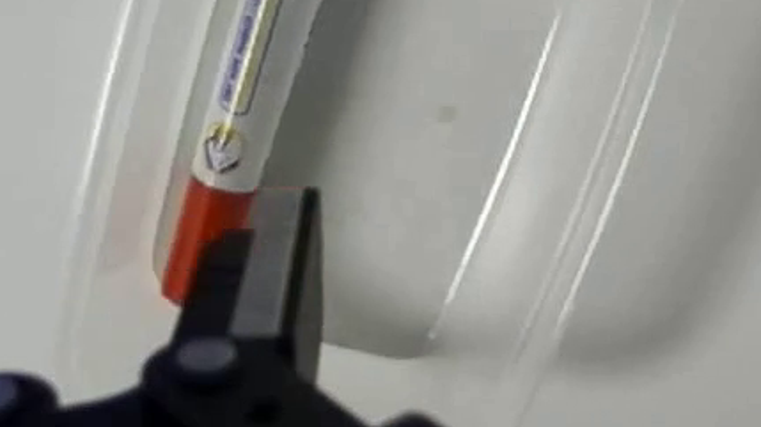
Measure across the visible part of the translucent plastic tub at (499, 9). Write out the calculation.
Actual span ≈ 13.5 cm
Edge pixels: (118, 48), (620, 190)
Apparent span = sqrt((620 - 118)^2 + (190 - 48)^2) = 522 px
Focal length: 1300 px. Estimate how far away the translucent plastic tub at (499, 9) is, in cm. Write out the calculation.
Distance = focal length * actual span / apparent span = 1300 * 13.5 / 522 = 33.6 cm
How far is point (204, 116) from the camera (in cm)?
33.3
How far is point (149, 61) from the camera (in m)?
0.327
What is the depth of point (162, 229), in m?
0.343
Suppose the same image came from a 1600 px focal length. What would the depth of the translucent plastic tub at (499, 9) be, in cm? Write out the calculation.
Distance = focal length * actual span / apparent span = 1600 * 13.5 / 522 = 41.4 cm
